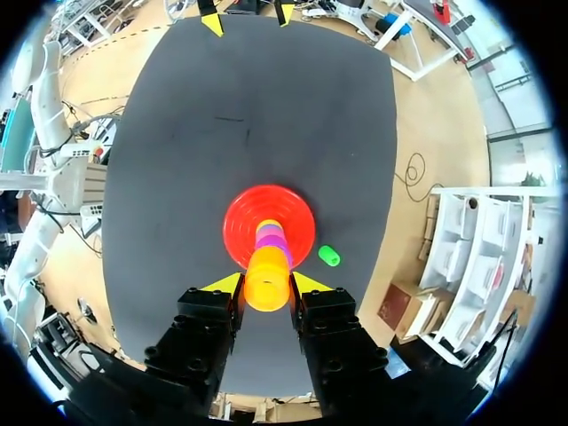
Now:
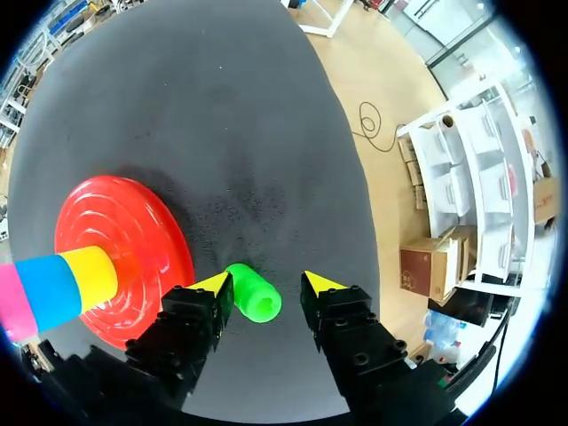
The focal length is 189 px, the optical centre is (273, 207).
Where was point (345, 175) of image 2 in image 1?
[378, 231]
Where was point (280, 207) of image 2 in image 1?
[351, 234]
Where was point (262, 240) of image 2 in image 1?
[340, 244]
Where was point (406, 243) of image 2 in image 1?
[397, 280]
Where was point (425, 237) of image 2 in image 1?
[414, 283]
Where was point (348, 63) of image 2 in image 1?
[419, 113]
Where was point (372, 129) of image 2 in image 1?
[413, 178]
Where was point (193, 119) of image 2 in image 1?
[335, 182]
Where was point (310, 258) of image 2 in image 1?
[352, 257]
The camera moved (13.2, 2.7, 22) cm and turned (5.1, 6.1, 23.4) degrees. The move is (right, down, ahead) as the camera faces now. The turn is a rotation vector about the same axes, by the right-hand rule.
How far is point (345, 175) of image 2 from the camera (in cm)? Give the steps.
Match in image 1: (378, 231)
Lens distortion: too large to triangulate
Depth by eye ≈ 16.3 cm
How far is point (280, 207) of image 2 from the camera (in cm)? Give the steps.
Match in image 1: (351, 234)
Lens distortion: too large to triangulate
Depth by eye ≈ 15.3 cm
